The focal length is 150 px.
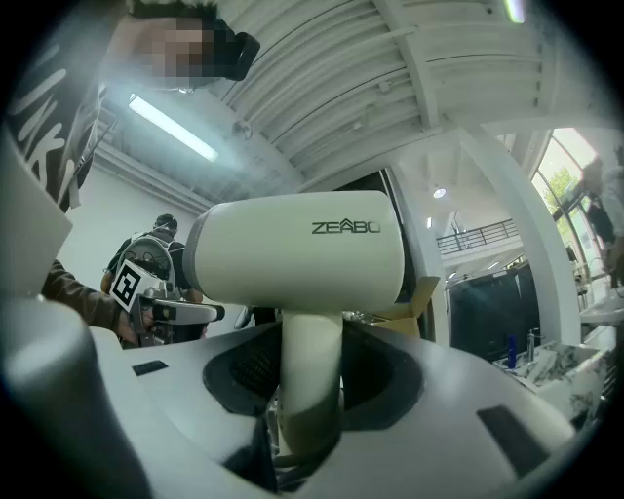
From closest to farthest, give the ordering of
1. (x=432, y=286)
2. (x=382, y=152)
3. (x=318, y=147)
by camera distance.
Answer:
1. (x=432, y=286)
2. (x=382, y=152)
3. (x=318, y=147)

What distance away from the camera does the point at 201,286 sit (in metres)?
0.08

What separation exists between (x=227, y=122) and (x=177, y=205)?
1742 mm

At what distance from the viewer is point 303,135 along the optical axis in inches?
54.79

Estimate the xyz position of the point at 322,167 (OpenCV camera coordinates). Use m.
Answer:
(0.116, -1.034, 1.723)

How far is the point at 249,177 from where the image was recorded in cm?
193.8

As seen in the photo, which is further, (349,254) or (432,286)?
(432,286)

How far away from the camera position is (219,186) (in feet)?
6.70

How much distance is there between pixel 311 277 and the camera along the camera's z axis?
0.07 m

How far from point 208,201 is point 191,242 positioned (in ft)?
9.21

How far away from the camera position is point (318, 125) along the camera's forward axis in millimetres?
1275

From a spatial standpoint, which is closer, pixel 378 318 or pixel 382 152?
pixel 378 318

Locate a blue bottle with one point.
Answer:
(512, 354)

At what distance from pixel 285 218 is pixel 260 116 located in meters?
1.76

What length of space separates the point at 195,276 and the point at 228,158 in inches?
84.73

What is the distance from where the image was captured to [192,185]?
1.92 metres

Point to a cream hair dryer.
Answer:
[298, 258]

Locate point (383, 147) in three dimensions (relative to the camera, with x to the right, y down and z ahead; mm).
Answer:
(739, -1059, 1278)

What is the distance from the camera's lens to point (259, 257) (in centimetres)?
7.2

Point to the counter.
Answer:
(560, 375)
